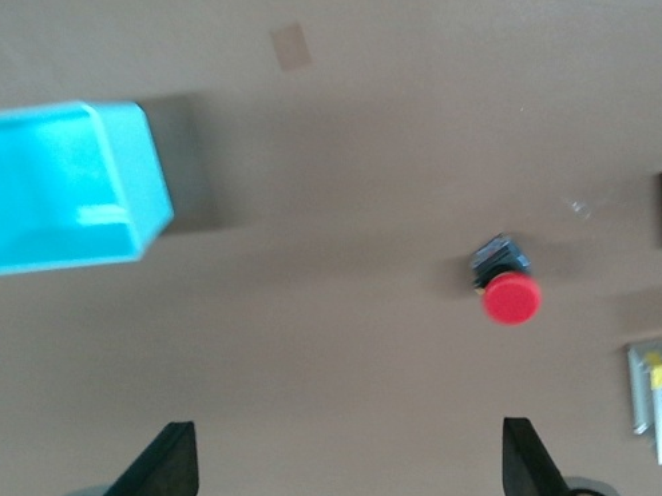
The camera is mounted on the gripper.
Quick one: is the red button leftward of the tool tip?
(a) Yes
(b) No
b
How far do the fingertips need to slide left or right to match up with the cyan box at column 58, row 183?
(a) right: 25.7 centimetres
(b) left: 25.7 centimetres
b
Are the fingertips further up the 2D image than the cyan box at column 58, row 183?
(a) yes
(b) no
b
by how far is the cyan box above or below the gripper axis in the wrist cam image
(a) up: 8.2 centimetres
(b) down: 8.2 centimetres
a
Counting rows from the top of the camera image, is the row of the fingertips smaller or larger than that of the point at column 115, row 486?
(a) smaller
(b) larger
a
